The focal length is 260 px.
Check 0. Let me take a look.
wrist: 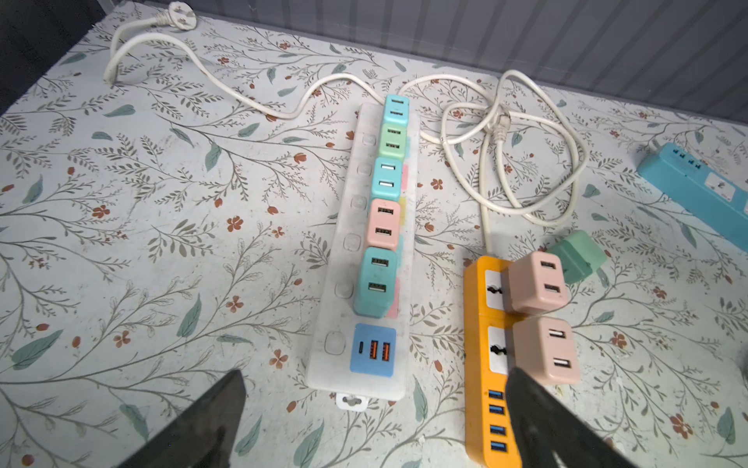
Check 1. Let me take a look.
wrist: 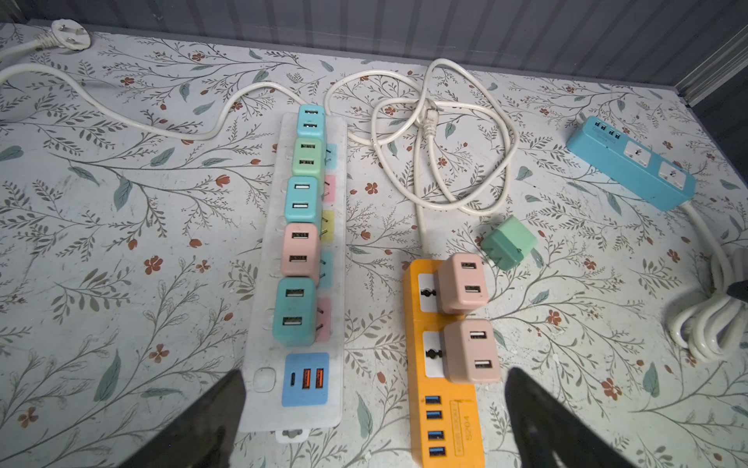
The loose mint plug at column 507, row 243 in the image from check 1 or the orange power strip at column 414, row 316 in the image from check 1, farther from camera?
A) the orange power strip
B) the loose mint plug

B)

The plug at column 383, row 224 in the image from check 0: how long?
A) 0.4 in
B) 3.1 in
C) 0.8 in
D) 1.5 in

D)

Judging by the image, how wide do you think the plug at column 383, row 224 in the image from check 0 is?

1.0 in

